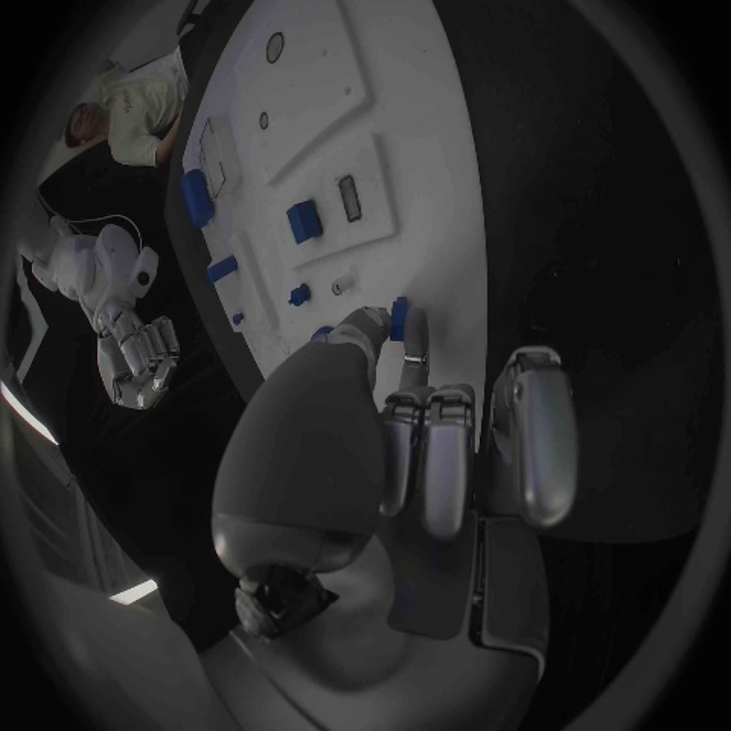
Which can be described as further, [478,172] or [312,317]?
[312,317]

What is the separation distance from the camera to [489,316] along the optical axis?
0.119 metres

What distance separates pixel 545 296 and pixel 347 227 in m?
0.131

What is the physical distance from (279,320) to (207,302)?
33.0cm

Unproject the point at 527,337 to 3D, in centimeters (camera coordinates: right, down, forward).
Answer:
(10.4, -1.5, 11.0)

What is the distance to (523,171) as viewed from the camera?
69 millimetres

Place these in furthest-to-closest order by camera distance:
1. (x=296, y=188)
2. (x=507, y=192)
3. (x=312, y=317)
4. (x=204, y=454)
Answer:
(x=204, y=454) > (x=312, y=317) > (x=296, y=188) > (x=507, y=192)

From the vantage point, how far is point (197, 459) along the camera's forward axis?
101.0cm

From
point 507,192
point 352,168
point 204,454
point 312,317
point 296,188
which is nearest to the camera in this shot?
point 507,192

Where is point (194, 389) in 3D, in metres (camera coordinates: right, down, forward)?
(-1.144, 0.118, 1.071)

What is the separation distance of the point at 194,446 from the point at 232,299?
1.281m

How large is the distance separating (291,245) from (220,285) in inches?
8.12

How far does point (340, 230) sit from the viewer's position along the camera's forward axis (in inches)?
5.20

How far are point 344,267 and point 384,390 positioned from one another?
10.0cm

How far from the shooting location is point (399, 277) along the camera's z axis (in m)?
0.137

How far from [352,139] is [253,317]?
22.0 cm

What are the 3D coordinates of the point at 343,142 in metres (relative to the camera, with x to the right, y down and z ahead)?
(-0.016, -0.118, 0.105)

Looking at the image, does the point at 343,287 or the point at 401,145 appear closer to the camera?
the point at 401,145

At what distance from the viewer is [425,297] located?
0.134m

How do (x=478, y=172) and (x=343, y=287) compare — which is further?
(x=343, y=287)

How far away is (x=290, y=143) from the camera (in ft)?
0.366

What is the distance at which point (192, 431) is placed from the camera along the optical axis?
1.026 metres

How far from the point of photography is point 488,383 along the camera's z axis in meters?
0.142
